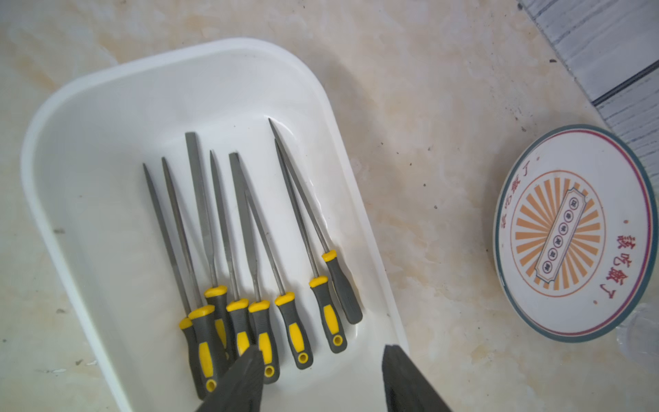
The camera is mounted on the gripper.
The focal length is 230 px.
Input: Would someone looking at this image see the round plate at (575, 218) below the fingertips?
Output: No.
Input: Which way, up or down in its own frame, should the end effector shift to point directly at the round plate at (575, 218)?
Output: It's down in the gripper's frame.
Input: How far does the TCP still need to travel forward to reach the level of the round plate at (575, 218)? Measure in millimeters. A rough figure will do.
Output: 153 mm.
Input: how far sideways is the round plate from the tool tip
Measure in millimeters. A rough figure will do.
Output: From here, 259 mm to the right.
